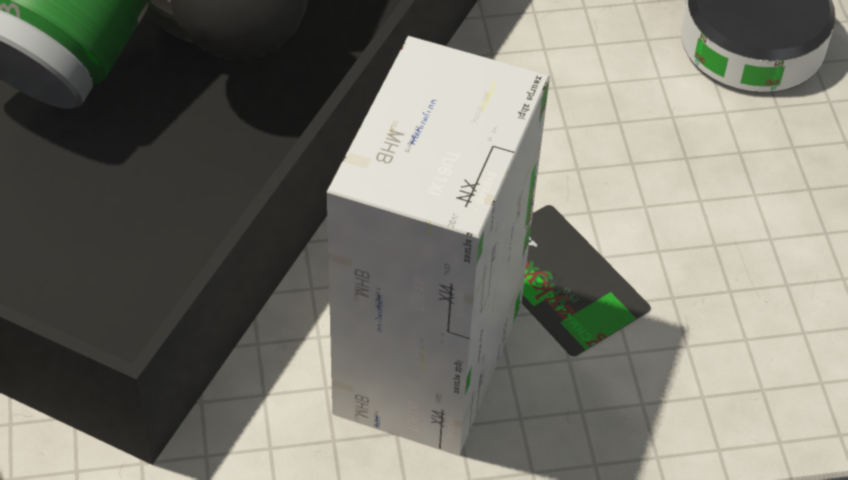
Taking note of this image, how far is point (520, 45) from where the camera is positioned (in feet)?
3.298

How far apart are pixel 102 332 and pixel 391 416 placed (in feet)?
0.516

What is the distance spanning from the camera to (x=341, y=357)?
0.802 m

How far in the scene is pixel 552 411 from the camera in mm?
850

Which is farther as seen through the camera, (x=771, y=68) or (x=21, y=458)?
(x=771, y=68)

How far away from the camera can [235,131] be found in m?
0.953

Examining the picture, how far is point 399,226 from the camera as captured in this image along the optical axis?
710 mm

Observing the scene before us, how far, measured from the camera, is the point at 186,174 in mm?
933

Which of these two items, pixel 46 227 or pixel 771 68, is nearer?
pixel 46 227

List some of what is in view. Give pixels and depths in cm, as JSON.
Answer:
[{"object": "card", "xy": [574, 286], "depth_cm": 89.7}]

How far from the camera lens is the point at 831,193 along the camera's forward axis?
94.2 centimetres

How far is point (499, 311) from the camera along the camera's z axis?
32.23 inches

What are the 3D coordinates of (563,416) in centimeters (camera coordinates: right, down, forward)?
(6.9, 8.7, 84.8)

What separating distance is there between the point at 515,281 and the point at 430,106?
0.444 ft

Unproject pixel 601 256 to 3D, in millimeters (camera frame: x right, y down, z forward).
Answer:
(94, 9, 909)

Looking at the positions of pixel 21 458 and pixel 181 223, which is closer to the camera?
pixel 21 458

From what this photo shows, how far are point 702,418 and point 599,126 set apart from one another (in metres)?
0.197

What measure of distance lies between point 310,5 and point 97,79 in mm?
156
